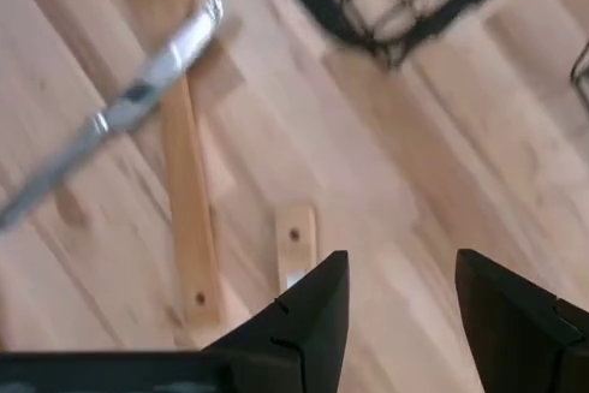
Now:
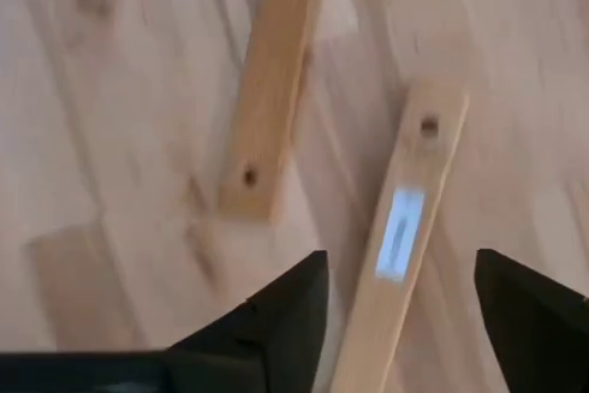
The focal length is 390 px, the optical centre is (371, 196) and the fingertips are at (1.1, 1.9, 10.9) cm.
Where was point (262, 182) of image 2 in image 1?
[208, 299]
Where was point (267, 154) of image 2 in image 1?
[205, 281]
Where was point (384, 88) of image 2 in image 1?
[261, 215]
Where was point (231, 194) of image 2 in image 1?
[191, 312]
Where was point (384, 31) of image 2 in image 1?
[251, 179]
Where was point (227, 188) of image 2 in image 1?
[188, 309]
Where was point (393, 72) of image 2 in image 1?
[264, 200]
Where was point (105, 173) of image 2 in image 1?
[114, 320]
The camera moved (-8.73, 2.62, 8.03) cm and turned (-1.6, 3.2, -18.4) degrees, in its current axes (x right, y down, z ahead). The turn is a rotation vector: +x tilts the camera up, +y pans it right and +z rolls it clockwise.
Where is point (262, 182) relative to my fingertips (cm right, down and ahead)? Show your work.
In image 1: (208, 299)
Lens distortion: small
Without the rotation = (208, 299) rotated by (1.6, -3.2, 18.4) degrees = (160, 229)
Parallax in x = 160 - 262 = -102 px
Pixels from centre = 160 - 371 = -211 px
Depth = (focal length * move right - pixels from centre * move ahead) / parallax = (390 * (-8.73) - (-211) * 8.03) / (-102) = (-3404.7 - (-1694.33)) / (-102) = -1710.37 / (-102) = 16.8 cm
Right of the camera = (x - centre x) * depth / focal length = (262 - 371) * 16.8 / 390 = -4.7 cm
Down from the camera = (y - centre y) * depth / focal length = (182 - 196) * 16.8 / 390 = -0.6 cm
From the fingertips = (right, down, depth) - fingertips = (-4.7, -0.6, 16.8) - (1.1, 1.9, 10.9) = (-5.8, -2.5, 5.9) cm
Is that point where the fingertips would close? no
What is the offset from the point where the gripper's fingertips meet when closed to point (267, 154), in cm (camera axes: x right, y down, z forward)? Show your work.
In image 1: (205, 281)
Lens distortion: small
Without the rotation = (205, 281) rotated by (1.6, -3.2, 18.4) degrees = (162, 211)
Parallax in x = 162 - 267 = -105 px
Pixels from centre = 162 - 371 = -209 px
Depth = (focal length * move right - pixels from centre * move ahead) / parallax = (390 * (-8.73) - (-209) * 8.03) / (-105) = (-3404.7 - (-1678.27)) / (-105) = -1726.43 / (-105) = 16.4 cm
Right of the camera = (x - centre x) * depth / focal length = (267 - 371) * 16.4 / 390 = -4.4 cm
Down from the camera = (y - centre y) * depth / focal length = (154 - 196) * 16.4 / 390 = -1.8 cm
From the fingertips = (right, down, depth) - fingertips = (-4.4, -1.8, 16.4) - (1.1, 1.9, 10.9) = (-5.5, -3.7, 5.5) cm
Is that point where the fingertips would close? no
